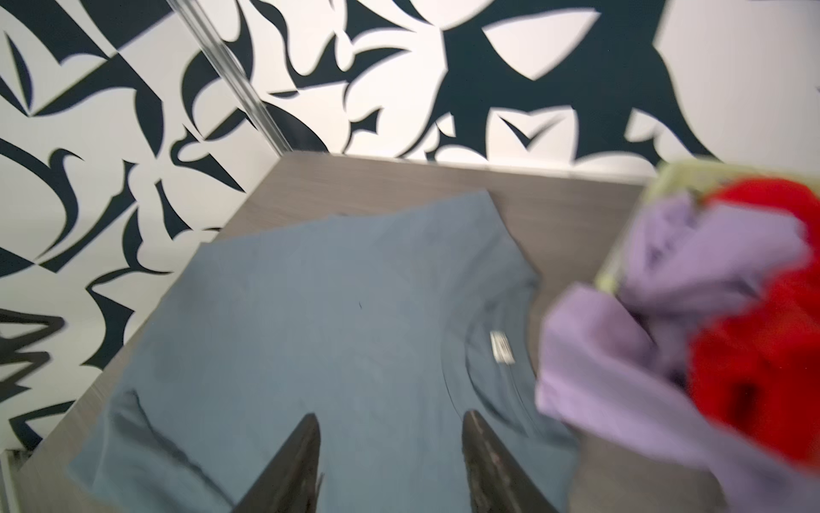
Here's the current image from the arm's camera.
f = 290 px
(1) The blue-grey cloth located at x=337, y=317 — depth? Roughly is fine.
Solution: around 40 centimetres
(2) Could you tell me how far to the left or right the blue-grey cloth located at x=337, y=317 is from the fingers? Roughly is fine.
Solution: 7 centimetres left
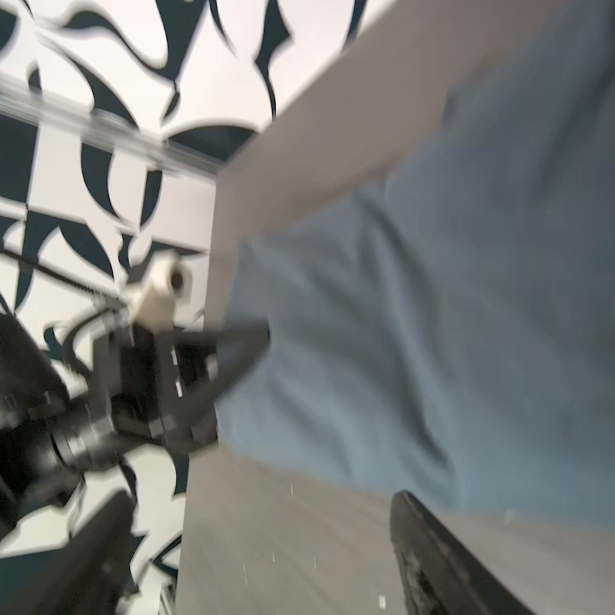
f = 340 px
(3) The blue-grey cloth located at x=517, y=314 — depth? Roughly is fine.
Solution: around 18 centimetres
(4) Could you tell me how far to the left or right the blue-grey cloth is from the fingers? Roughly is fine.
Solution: 13 centimetres right
